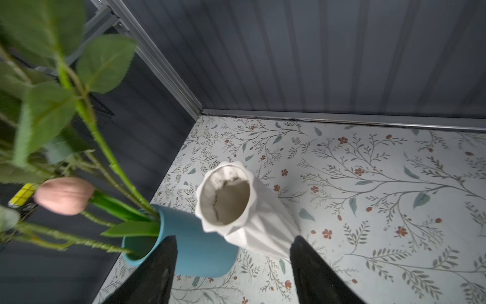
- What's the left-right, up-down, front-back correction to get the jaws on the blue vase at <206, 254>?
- Left: 4.2 cm / down: 18.3 cm / forward: 11.3 cm
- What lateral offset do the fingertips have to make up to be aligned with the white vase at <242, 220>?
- Right: 0.9 cm
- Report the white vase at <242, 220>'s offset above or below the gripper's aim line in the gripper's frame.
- Down: 3.4 cm
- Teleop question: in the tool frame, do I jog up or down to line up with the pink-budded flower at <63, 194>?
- Down
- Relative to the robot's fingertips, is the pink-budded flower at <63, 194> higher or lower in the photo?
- Higher
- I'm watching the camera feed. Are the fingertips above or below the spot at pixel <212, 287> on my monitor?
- Above
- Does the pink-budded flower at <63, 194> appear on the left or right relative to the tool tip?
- Left
